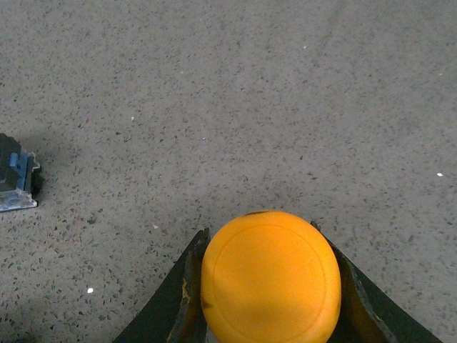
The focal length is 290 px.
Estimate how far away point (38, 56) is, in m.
0.239
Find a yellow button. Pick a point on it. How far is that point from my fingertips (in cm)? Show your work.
Where the fingertips would meet: pixel (253, 235), depth ≈ 10.2 cm
Yellow button: pixel (270, 278), depth ≈ 7.2 cm
Ahead = object depth - fingertip depth = 7.2 - 10.2 = -3.0 cm
Right of the fingertips ≈ 0.2 cm
Down from the fingertips ≈ 0.5 cm
Distance = √(ahead² + right² + down²) = √((-3.0)² + 0.2² + 0.5²) = 3.0 cm
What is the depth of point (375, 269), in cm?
17.5
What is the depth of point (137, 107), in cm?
22.1
